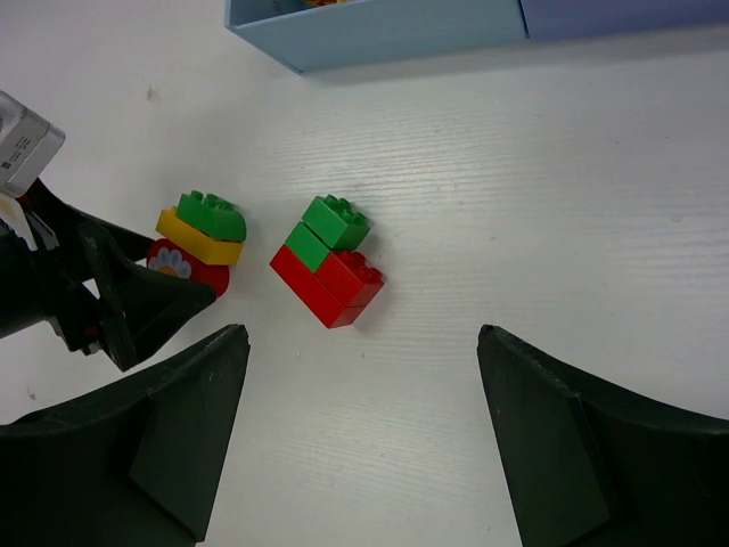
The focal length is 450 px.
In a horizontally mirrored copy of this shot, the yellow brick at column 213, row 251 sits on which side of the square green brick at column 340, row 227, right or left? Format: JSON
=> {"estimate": "right"}
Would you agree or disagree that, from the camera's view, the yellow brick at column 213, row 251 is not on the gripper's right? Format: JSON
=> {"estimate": "agree"}
